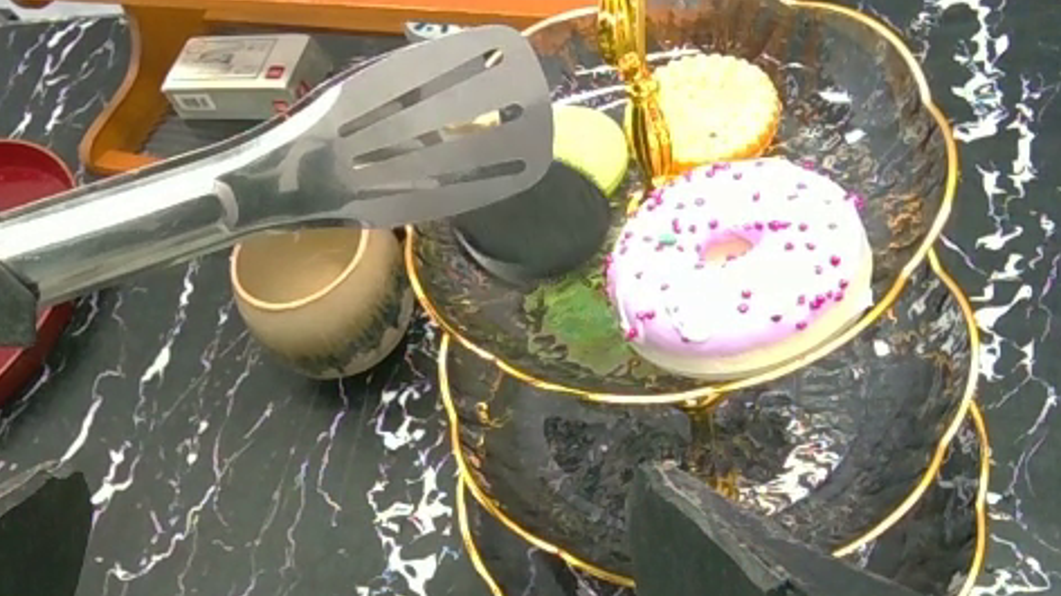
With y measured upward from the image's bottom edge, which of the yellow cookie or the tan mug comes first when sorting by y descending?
The yellow cookie.
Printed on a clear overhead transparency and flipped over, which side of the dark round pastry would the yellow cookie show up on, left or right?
Left.
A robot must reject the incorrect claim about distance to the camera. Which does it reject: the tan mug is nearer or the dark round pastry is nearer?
The tan mug is nearer.
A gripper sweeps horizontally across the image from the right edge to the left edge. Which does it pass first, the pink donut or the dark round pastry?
The pink donut.
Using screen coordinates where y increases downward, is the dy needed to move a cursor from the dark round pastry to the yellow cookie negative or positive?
Negative.
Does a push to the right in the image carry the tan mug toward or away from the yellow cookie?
Toward.
